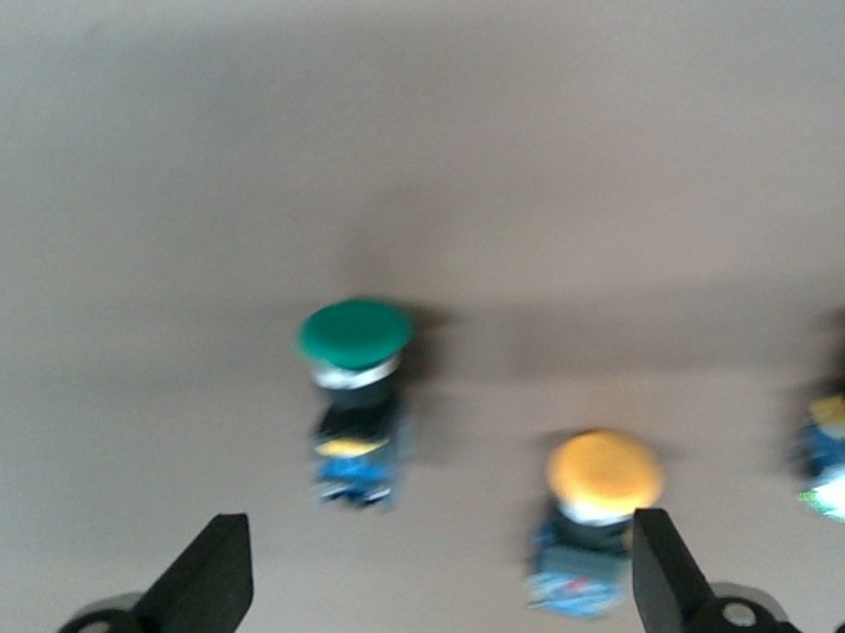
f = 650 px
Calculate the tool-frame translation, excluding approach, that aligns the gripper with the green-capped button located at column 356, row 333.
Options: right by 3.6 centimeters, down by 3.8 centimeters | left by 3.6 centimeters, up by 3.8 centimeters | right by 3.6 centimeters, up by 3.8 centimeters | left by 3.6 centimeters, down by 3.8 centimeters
left by 3.6 centimeters, up by 3.8 centimeters

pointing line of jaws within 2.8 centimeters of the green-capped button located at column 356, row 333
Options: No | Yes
No

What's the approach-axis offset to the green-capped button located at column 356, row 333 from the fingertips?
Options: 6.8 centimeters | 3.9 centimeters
6.8 centimeters

